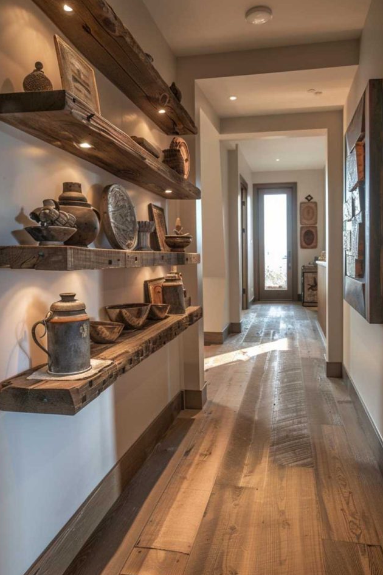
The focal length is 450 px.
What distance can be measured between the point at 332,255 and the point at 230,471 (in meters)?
2.32

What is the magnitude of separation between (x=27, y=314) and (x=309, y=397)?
8.80 feet

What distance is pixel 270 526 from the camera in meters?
1.90

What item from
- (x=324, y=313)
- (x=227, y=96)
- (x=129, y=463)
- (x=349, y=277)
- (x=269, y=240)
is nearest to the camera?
(x=129, y=463)

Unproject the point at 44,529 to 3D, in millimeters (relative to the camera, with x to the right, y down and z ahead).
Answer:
(-495, 809, 1516)

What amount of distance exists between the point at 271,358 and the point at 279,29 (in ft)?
10.2

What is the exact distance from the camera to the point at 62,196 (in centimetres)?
150

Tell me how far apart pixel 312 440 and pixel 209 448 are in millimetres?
642

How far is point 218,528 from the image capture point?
6.20 ft

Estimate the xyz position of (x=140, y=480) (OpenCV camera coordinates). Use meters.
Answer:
(-0.26, 0.98, 2.28)

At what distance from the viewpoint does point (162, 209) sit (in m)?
2.83

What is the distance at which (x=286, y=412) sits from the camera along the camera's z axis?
3.21 m

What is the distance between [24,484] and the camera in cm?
141

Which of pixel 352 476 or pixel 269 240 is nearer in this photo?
pixel 352 476

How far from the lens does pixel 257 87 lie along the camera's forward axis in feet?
11.5

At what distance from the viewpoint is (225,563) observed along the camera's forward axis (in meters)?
1.68

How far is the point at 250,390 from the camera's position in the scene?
3.74m

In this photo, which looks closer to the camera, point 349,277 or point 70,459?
point 70,459

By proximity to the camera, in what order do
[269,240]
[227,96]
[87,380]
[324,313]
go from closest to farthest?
[87,380] → [227,96] → [324,313] → [269,240]

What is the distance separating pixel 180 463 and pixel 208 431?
472mm

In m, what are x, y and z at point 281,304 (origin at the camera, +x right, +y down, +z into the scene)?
(1.82, 0.34, 9.03)

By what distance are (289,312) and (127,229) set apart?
251 inches
